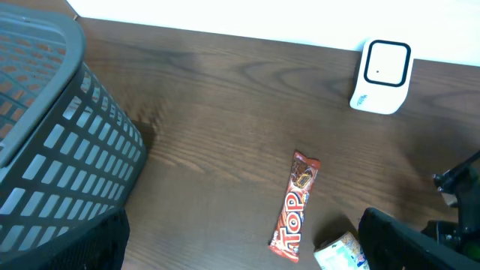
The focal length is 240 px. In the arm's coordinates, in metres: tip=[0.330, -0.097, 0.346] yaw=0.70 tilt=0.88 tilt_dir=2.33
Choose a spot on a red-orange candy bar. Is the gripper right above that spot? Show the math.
Red-orange candy bar: at (305, 166)
Going straight down, the gripper lands at: (254, 240)
Error right in the picture ≈ 0.096 m
Error up in the picture ≈ 0.126 m
Picture right, in the arm's axes = (cos(yaw), sin(yaw)) = (cos(0.70), sin(0.70)) = (0.765, 0.644)
Picture up, in the arm's axes = (-sin(yaw), cos(yaw)) = (-0.644, 0.765)
Move = error right · picture right + error up · picture up = 0.096 · (0.765, 0.644) + 0.126 · (-0.644, 0.765) = (-0.008, 0.158) m
Target = tip + move = (0.330, -0.097) + (-0.008, 0.158) = (0.322, 0.061) m
Length of the move = √((-0.008)² + 0.158²) = 0.158 m
Lined up (within 0.02 m)? 0.158 ≥ 0.02, so no
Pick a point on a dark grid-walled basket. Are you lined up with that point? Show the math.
Dark grid-walled basket: at (73, 152)
Going straight down, the gripper lands at: (254, 240)
Error right in the picture ≈ -0.216 m
Error up in the picture ≈ 0.092 m
Picture right, in the arm's axes = (cos(yaw), sin(yaw)) = (cos(0.70), sin(0.70)) = (0.765, 0.644)
Picture up, in the arm's axes = (-sin(yaw), cos(yaw)) = (-0.644, 0.765)
Move = error right · picture right + error up · picture up = -0.216 · (0.765, 0.644) + 0.092 · (-0.644, 0.765) = (-0.224, -0.069) m
Target = tip + move = (0.330, -0.097) + (-0.224, -0.069) = (0.106, -0.166) m
Length of the move = √((-0.224)² + (-0.069)²) = 0.234 m
Lined up (within 0.02 m)? 0.234 ≥ 0.02, so no
